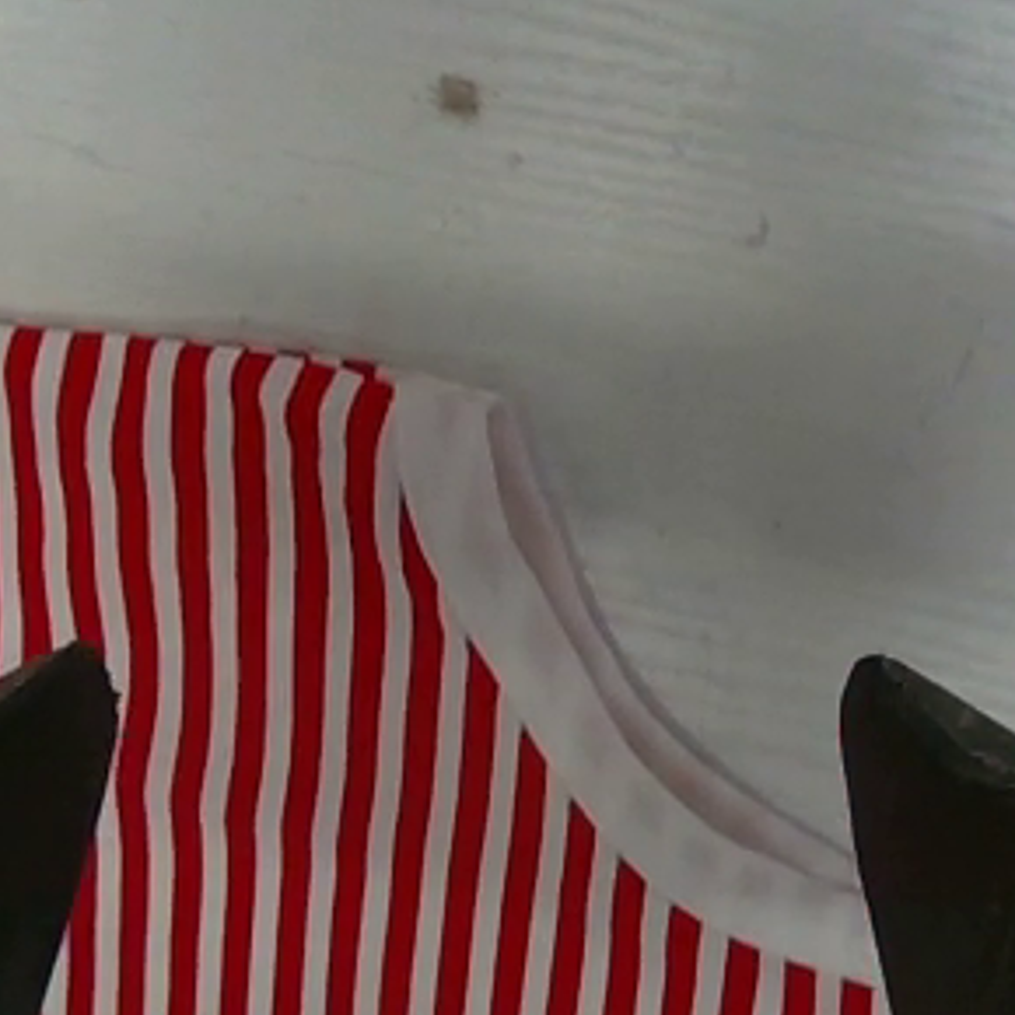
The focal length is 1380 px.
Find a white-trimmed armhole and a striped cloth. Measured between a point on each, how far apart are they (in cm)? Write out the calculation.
White-trimmed armhole: pixel (712, 848), depth ≈ 20.9 cm
Striped cloth: pixel (432, 953), depth ≈ 22.5 cm
Difference across the image ≈ 4.9 cm
Depth difference = 22.5 - 20.9 = 1.6 cm
Distance = sqrt(difference across the image^2 + depth difference^2) = sqrt(4.9^2 + 1.6^2) = 5.2 cm
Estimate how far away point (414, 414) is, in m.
0.197
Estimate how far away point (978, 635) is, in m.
0.192
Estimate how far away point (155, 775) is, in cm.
22.5
